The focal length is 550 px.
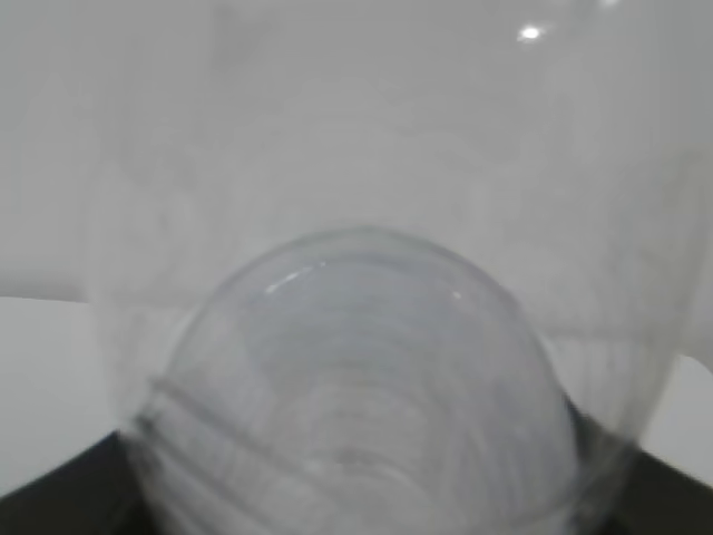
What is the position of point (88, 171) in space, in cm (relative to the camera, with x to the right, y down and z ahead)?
(-18.1, -5.1, 36.9)

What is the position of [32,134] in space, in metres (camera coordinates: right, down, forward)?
(-0.209, -0.072, 0.353)

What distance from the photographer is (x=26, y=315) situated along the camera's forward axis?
15.15 inches

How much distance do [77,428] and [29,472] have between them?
0.03m

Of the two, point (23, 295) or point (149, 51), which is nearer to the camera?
point (149, 51)

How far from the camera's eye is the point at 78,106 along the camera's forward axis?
1.126ft

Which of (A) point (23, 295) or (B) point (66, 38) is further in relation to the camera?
(A) point (23, 295)

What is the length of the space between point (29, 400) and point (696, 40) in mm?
465

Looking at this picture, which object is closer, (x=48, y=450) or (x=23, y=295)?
(x=48, y=450)

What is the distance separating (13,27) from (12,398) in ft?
0.71

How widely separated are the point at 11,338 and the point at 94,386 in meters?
0.08

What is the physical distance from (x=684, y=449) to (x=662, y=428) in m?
0.02

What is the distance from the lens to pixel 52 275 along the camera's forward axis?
0.41 meters

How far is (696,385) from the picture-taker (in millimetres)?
389

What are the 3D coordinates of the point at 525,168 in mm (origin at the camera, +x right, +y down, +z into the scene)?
(119, -56, 391)

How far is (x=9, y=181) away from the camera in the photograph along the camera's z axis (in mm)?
371

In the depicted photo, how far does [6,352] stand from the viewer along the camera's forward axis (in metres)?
0.35

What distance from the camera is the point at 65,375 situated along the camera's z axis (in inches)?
13.51

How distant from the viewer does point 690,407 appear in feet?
1.21

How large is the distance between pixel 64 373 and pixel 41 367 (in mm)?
17

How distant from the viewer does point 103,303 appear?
1.283 feet
